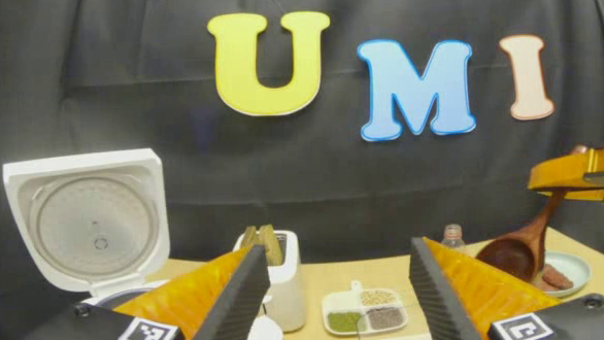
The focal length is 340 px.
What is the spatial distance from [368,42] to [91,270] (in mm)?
928

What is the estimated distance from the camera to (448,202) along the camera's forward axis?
95.5 centimetres

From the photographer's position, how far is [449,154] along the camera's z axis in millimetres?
921

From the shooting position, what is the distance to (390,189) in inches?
37.69

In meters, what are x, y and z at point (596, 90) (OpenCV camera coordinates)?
(0.939, -0.226, 0.709)

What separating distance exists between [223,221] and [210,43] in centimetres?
59.8

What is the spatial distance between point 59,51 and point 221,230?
2.732 feet

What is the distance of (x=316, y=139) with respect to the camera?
0.930m

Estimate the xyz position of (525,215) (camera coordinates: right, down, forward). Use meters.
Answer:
(0.756, 0.226, 0.949)

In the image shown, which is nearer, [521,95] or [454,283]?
[454,283]

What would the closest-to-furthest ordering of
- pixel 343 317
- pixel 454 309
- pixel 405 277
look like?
pixel 454 309
pixel 343 317
pixel 405 277

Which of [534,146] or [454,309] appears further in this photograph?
[534,146]

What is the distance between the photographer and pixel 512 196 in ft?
3.049

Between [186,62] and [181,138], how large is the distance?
25.4cm

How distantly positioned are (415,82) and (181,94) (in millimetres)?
690

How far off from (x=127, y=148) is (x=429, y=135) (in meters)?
0.915

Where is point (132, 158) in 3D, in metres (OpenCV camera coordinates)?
(-0.260, -0.008, 0.459)

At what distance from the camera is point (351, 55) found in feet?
2.873

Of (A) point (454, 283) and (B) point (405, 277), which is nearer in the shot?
(A) point (454, 283)

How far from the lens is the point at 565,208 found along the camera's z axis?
795 millimetres

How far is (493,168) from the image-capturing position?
3.005 ft

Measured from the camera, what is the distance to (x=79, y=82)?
86.2 cm

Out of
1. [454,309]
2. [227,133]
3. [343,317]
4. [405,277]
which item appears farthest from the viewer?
[227,133]
